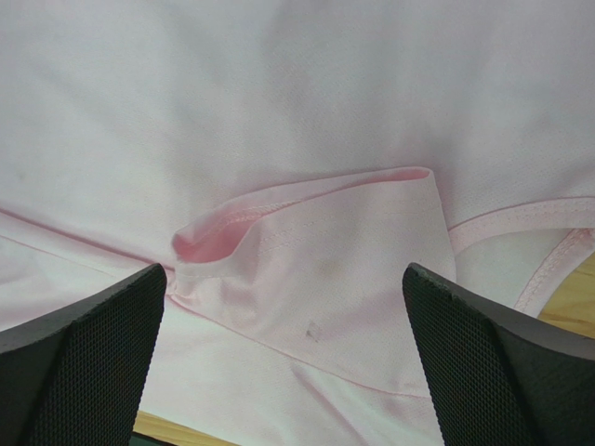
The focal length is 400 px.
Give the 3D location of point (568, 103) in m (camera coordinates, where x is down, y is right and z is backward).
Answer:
(-0.055, 0.124, -0.185)

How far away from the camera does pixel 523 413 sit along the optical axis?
0.245ft

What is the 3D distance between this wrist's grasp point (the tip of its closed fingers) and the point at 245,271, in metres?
0.095

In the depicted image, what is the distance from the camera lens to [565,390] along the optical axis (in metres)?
0.064

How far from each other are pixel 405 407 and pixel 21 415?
224 mm

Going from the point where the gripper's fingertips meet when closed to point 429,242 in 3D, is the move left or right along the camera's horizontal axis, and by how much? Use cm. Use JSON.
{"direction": "right", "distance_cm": 7.4}

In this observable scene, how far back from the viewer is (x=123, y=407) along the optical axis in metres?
0.110

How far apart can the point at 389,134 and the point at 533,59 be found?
0.071m

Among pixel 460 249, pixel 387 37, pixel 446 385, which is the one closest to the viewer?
pixel 446 385

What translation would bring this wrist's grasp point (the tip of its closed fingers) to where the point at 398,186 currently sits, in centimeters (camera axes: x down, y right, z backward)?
(-3.6, 5.7, -6.0)

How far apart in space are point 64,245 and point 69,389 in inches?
8.17

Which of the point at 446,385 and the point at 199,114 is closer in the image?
the point at 446,385

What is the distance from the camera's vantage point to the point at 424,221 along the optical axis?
0.212m

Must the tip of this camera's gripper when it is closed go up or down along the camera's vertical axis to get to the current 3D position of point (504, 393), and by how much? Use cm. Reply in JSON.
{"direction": "down", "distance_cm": 1.8}

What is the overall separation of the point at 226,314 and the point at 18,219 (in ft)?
0.509

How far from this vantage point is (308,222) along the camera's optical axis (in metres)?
0.224

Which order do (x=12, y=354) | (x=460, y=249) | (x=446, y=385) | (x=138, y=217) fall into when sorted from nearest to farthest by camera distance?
(x=12, y=354), (x=446, y=385), (x=460, y=249), (x=138, y=217)

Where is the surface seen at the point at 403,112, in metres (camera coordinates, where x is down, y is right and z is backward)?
(-0.055, 0.053, -0.199)

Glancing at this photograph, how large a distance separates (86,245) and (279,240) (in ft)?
0.426

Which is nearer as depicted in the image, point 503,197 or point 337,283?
point 503,197

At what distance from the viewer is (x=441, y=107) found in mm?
196

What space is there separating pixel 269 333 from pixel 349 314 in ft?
0.170

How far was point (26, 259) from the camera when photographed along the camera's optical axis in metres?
0.270

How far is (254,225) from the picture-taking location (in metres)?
0.231

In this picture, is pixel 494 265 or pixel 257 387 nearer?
pixel 494 265

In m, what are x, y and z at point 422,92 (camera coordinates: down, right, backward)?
(-0.064, 0.061, -0.195)

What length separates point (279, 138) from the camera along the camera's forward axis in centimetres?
21.5
